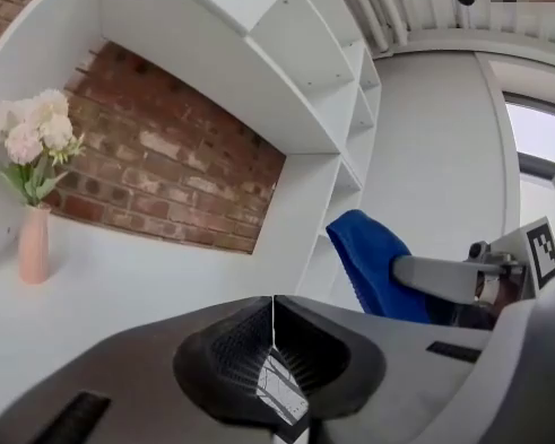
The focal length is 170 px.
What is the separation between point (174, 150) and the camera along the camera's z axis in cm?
42.7

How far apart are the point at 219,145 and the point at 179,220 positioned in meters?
0.28

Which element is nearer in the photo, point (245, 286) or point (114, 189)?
point (114, 189)

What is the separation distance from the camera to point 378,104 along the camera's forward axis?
2.321 feet

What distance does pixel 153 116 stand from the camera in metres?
0.35

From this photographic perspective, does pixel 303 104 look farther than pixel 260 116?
No

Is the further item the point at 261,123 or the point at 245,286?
the point at 245,286

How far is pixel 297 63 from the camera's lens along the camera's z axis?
0.49 m

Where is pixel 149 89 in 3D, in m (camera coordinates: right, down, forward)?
(-0.350, -0.359, 0.319)

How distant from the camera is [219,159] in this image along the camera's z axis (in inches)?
21.19

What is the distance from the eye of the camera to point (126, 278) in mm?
292

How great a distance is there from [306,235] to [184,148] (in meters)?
0.46

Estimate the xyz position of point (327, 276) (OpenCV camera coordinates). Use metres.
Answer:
(0.215, 0.236, 0.717)

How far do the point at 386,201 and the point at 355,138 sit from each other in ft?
1.42

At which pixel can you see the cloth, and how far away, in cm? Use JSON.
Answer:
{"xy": [370, 264], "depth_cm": 13.4}

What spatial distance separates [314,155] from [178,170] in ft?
1.47

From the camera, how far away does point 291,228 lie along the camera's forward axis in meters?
0.55

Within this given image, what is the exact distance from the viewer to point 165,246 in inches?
16.10
